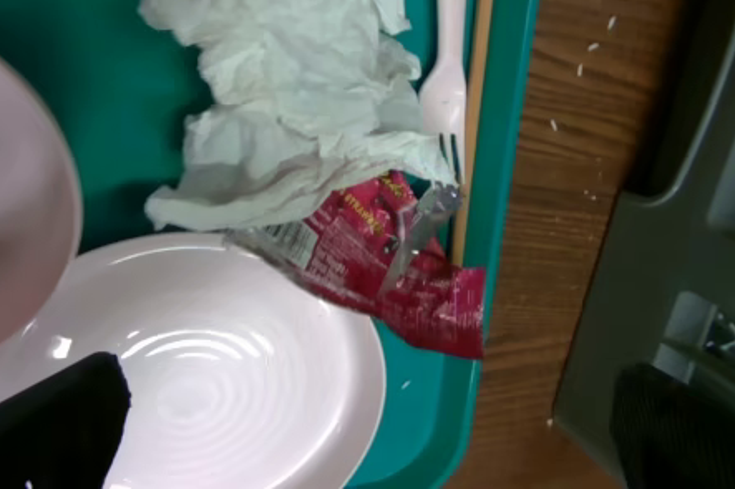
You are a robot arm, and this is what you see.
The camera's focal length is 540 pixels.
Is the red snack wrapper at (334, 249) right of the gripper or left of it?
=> left
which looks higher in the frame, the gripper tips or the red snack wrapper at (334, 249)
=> the red snack wrapper at (334, 249)
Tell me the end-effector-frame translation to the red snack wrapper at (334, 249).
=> left 1.6 centimeters; down 5.4 centimeters; forward 13.0 centimeters
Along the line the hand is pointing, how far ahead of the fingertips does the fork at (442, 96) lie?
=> 16.7 centimeters
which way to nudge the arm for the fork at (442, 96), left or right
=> right
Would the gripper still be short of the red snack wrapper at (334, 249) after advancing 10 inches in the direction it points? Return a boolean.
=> false
